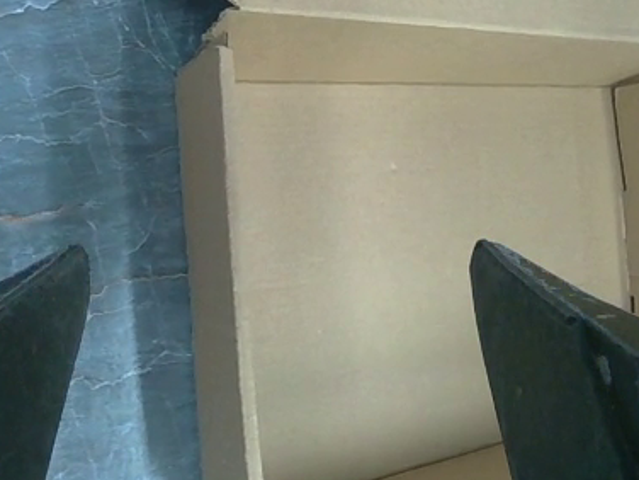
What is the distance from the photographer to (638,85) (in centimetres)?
36.1

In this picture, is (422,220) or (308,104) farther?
(422,220)

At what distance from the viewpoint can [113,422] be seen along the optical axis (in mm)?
254

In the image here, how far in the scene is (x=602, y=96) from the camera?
37.3 cm

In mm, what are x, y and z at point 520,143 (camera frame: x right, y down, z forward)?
(103, -50, 346)

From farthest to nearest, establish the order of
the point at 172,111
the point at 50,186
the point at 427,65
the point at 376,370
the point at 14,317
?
the point at 376,370, the point at 427,65, the point at 172,111, the point at 50,186, the point at 14,317

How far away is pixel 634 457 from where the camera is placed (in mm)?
86

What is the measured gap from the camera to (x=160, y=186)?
25.9 cm

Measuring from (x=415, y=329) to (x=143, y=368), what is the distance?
12.6cm

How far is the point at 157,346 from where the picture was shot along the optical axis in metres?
0.261

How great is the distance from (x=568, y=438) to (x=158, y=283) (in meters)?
0.185

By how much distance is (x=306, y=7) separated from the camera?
0.217 meters

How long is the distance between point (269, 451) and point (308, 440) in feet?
0.060

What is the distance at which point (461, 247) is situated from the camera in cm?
32.8

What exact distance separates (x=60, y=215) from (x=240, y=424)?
0.329ft

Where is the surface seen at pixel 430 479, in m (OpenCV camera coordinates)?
(0.049, 0.105, 0.308)

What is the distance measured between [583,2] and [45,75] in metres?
0.225

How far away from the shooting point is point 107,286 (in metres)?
0.251

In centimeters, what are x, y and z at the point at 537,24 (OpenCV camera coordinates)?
(8.9, -8.8, 27.0)

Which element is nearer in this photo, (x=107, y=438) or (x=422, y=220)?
(x=107, y=438)

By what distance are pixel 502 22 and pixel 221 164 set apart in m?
0.130

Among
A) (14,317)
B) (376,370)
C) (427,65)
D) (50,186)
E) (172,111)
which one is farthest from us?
(376,370)
